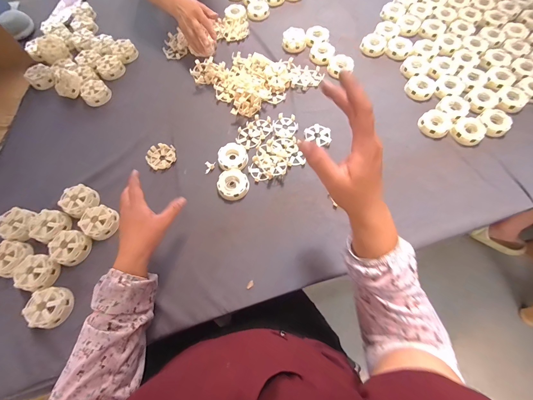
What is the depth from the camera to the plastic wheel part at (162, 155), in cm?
59.8
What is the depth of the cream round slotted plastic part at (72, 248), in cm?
50.9
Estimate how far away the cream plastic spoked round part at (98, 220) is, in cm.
53.0
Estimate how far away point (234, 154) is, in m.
0.579
